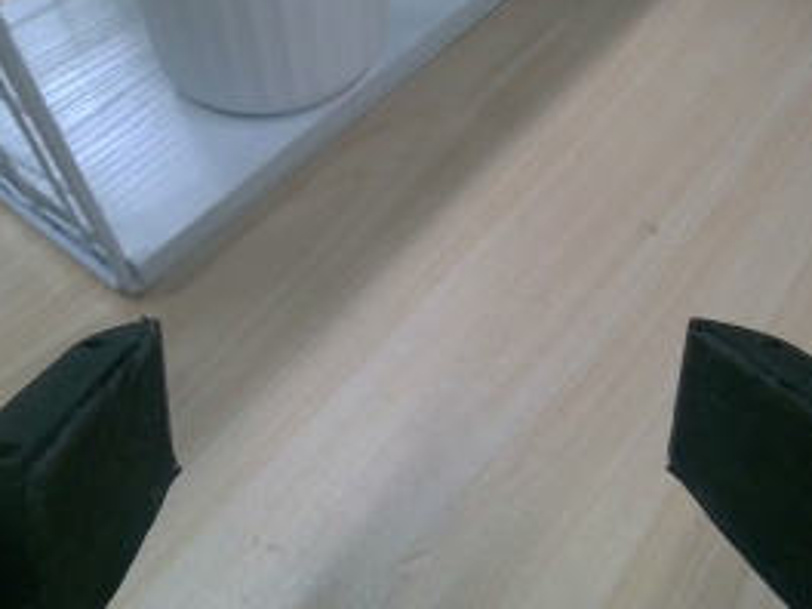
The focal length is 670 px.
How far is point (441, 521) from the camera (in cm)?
16.1
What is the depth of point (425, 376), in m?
0.183
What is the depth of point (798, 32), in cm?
26.1
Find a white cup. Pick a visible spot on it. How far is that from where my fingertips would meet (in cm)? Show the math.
Where the fingertips would meet: pixel (411, 358), depth ≈ 11.4 cm
White cup: pixel (266, 13), depth ≈ 19.3 cm
Ahead = object depth - fingertip depth = 19.3 - 11.4 = 7.9 cm
Right of the fingertips ≈ -3.5 cm
Down from the fingertips ≈ -9.4 cm
Straight-line distance = √(ahead² + right² + down²) = √(7.9² + (-3.5)² + (-9.4)²) = 12.8 cm
